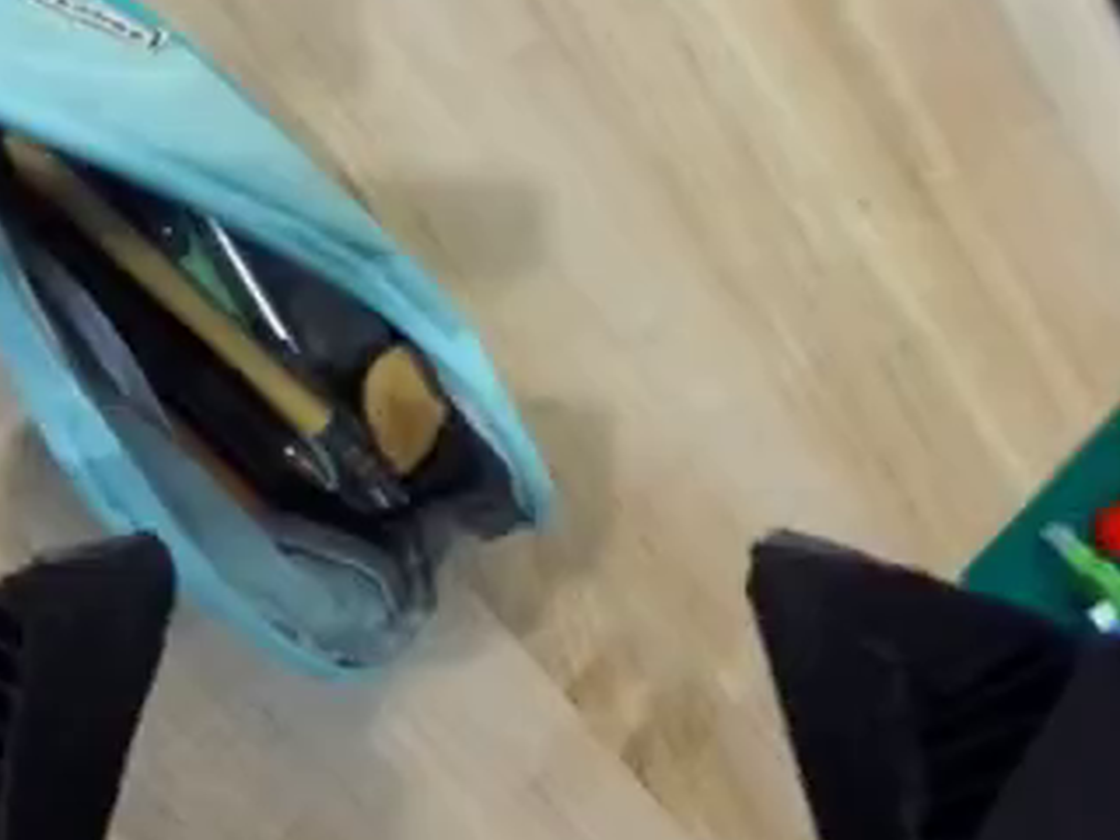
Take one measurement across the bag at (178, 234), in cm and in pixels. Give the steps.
Real size ≈ 9.4 cm
Edge pixels: (19, 387), (285, 133)
Apparent size = √((285 − 19)² + (387 − 133)²) = 368 px
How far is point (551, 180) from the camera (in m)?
0.412
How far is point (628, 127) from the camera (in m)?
0.416
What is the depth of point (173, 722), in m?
0.409
